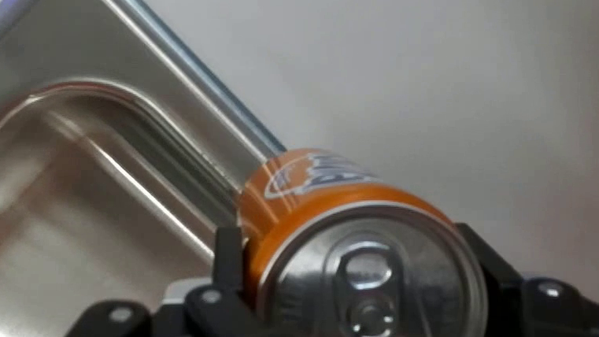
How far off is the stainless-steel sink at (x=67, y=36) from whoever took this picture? around 25 centimetres
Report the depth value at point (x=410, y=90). around 31 centimetres
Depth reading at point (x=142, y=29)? around 26 centimetres
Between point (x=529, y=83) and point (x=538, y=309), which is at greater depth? point (x=529, y=83)
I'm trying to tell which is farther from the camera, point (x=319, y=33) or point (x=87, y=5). point (x=319, y=33)
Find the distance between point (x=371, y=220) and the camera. around 14 centimetres
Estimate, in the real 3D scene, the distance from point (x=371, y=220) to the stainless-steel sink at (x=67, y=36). around 17 centimetres
